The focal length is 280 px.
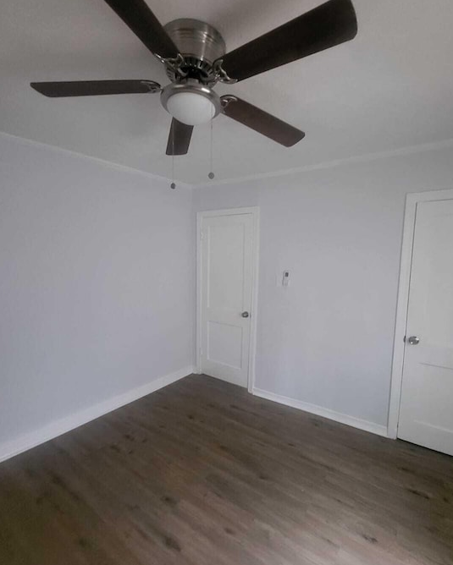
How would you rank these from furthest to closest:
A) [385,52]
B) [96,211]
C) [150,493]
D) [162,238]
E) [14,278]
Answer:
[162,238]
[96,211]
[14,278]
[150,493]
[385,52]

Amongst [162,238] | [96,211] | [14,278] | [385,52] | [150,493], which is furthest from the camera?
[162,238]

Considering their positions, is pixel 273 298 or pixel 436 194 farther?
pixel 273 298

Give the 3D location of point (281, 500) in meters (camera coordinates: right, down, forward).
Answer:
(0.36, 1.43, 1.79)

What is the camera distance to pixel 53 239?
2.39 meters

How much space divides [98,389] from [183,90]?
105 inches

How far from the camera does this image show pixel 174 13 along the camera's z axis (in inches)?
43.7

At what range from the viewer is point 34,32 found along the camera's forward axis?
120 cm

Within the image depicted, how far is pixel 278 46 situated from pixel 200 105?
1.23 feet

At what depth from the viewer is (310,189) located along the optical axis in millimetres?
2747

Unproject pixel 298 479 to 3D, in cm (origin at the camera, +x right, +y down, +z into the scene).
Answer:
(52, 142, 197)

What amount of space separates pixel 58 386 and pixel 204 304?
1782mm

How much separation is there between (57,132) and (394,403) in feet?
11.2

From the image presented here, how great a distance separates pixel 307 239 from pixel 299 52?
1943 millimetres

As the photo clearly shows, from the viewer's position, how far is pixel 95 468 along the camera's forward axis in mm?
2071

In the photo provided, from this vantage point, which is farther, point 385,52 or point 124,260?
point 124,260

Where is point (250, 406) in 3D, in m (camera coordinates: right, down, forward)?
(0.25, 1.33, 2.97)

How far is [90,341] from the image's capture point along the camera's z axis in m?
2.68

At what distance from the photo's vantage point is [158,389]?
3.32 m

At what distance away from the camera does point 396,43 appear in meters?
1.19

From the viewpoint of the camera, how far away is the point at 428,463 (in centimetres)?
212

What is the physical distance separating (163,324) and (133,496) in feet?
5.97
